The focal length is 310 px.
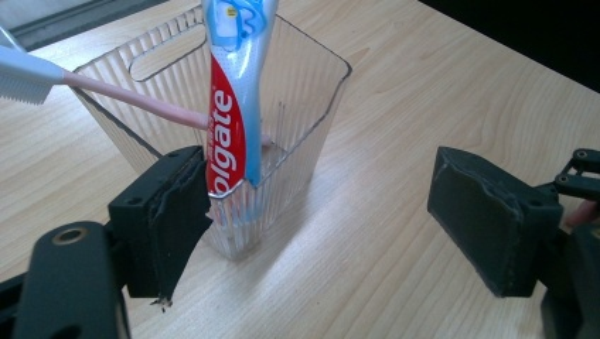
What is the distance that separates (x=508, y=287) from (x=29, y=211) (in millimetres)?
278

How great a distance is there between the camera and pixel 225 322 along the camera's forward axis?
189 mm

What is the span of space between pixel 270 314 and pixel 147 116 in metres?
0.143

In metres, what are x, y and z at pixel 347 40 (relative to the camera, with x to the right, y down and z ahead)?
(0.056, -0.153, 0.362)

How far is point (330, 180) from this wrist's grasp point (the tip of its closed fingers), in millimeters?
143

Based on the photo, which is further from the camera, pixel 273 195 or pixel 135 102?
pixel 273 195

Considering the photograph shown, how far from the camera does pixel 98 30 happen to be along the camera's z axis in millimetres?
325

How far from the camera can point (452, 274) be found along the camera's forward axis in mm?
221

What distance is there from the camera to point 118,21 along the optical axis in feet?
1.103

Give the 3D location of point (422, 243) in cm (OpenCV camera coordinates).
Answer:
(9.2, 5.6, 23.1)

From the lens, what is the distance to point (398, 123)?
29.7 cm

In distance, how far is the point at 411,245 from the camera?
0.755ft

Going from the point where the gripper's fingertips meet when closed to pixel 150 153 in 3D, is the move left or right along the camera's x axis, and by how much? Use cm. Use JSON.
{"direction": "left", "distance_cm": 6.3}

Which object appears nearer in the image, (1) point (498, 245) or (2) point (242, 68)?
(1) point (498, 245)

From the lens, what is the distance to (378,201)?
24.7 cm

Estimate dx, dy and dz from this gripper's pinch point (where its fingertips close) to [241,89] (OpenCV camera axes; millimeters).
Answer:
(-41, -44, 48)

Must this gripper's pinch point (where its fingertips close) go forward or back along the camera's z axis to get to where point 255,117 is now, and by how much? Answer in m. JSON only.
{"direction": "forward", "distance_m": 0.059}

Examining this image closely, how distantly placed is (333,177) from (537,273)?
18.6cm

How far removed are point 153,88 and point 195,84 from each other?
0.096ft

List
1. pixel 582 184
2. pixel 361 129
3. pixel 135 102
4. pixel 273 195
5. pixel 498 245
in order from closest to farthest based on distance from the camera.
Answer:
1. pixel 498 245
2. pixel 135 102
3. pixel 273 195
4. pixel 582 184
5. pixel 361 129

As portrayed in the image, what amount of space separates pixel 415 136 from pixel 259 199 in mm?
190

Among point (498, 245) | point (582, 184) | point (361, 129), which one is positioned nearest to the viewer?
point (498, 245)

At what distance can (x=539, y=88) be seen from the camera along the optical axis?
352 mm

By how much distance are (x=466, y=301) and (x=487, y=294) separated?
0.71 inches

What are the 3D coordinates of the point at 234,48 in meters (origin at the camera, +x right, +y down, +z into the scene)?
(-0.033, -0.061, 0.155)

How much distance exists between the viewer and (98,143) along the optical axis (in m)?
0.249
